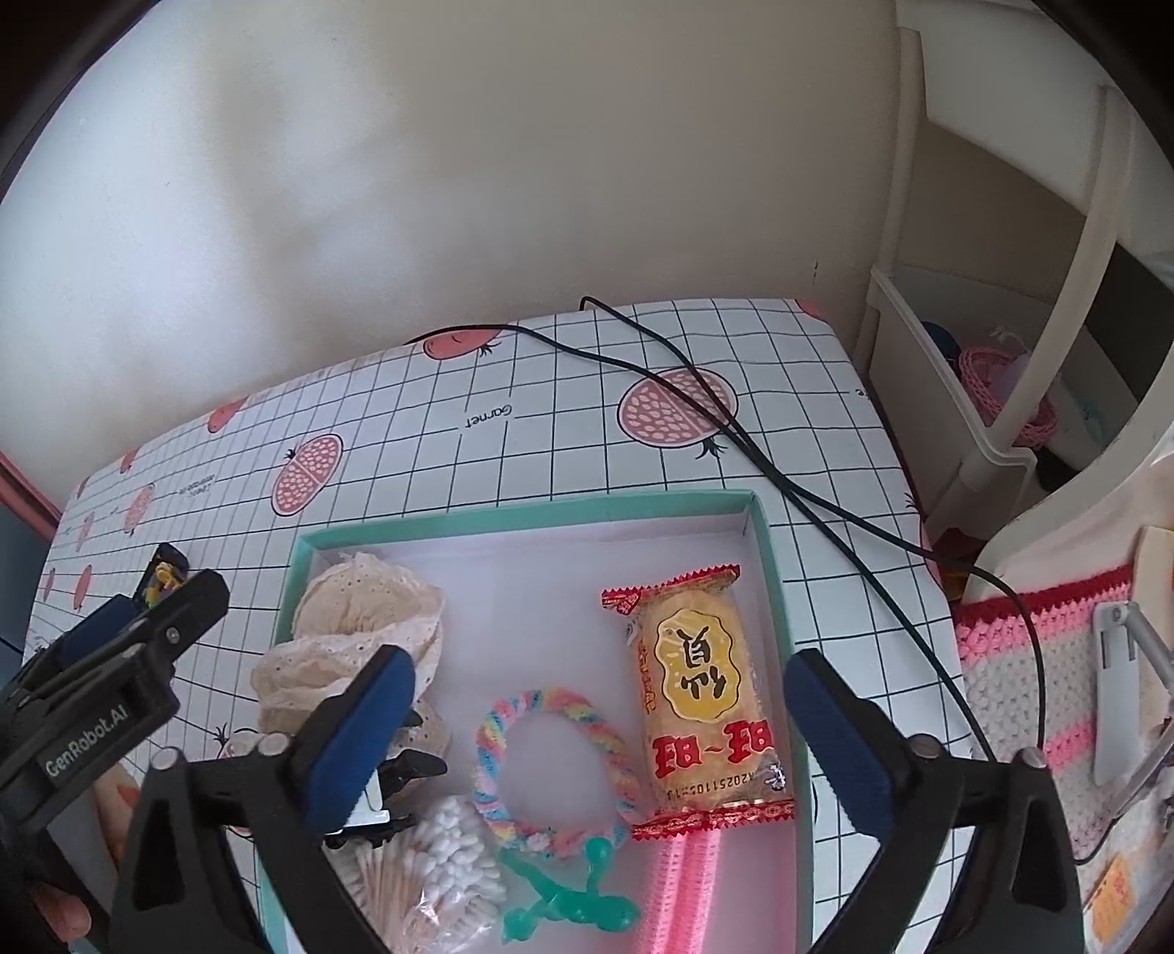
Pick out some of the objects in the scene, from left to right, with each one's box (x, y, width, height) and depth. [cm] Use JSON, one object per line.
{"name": "beige lace fabric", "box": [251, 553, 193, 180], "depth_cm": 18.1}
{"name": "green shallow box", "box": [275, 490, 537, 464], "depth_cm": 20.4}
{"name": "colorful braided ring", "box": [473, 688, 170, 172], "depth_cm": 13.6}
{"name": "rice cracker packet", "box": [602, 565, 193, 275], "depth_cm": 12.9}

